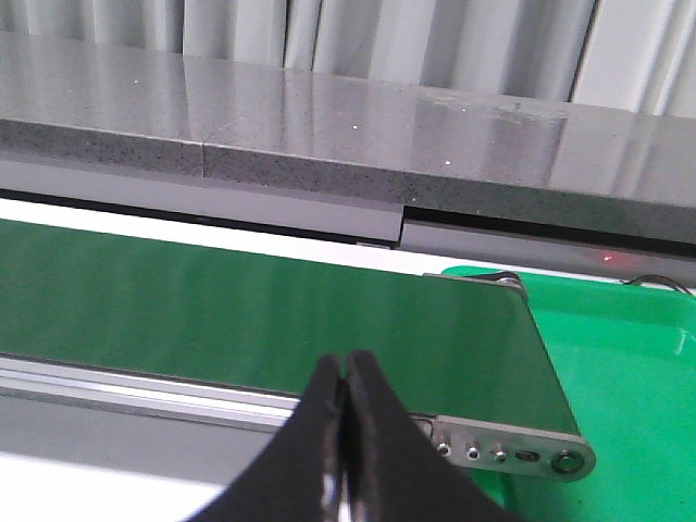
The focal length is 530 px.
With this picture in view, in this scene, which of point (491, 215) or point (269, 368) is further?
point (491, 215)

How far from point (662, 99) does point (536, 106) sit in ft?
0.864

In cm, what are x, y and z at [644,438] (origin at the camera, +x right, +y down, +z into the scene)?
(20.4, 13.0, 36.8)

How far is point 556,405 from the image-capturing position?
290mm

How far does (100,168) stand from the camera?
23.32 inches

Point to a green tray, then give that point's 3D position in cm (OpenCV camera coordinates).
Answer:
(631, 369), at (23.3, 9.8, 44.0)

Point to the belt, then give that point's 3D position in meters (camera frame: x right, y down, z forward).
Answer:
(219,314), at (-0.078, 0.042, 0.336)

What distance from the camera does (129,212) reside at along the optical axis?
0.617 m

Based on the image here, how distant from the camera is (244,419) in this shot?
0.280 m

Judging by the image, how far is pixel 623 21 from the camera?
1007 millimetres

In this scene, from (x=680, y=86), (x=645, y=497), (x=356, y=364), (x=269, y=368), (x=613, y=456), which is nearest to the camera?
(x=356, y=364)

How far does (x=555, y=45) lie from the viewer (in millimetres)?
1058

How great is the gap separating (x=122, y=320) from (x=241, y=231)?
0.954ft

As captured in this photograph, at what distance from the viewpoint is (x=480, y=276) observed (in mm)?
425

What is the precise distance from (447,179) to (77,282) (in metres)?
0.359

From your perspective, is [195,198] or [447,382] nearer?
[447,382]

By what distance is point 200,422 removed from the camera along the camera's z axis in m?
0.291

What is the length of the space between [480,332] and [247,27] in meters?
0.935

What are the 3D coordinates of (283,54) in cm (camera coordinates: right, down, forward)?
(-12.6, -40.0, 111.1)
